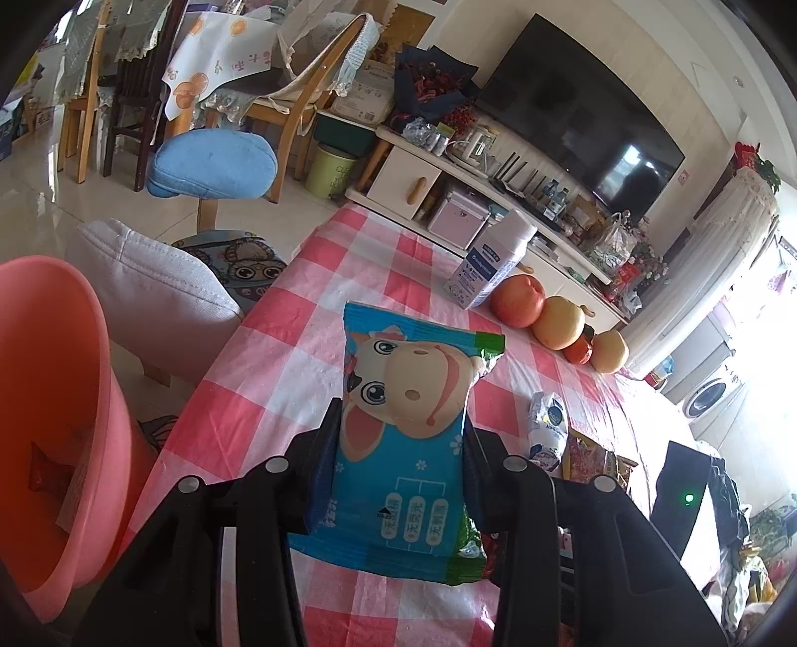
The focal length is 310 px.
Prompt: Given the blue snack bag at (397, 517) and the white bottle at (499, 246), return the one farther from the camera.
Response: white bottle

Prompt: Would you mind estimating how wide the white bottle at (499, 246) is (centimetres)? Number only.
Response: 5.5

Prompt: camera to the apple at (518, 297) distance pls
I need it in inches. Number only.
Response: 15.0

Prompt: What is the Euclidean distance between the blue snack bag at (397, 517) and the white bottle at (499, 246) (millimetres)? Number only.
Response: 311

